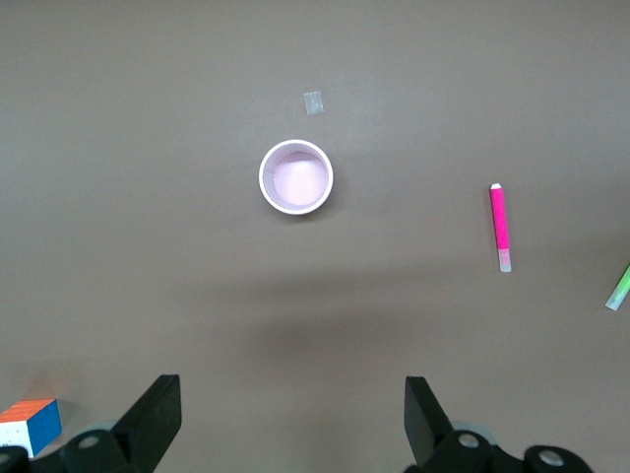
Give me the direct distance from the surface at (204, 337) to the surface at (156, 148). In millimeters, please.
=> 295mm
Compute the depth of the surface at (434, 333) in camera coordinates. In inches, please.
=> 23.2in
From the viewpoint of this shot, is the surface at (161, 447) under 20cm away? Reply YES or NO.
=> YES
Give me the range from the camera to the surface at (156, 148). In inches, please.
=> 21.8in
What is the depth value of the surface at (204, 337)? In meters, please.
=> 0.595m
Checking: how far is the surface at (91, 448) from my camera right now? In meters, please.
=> 0.101m
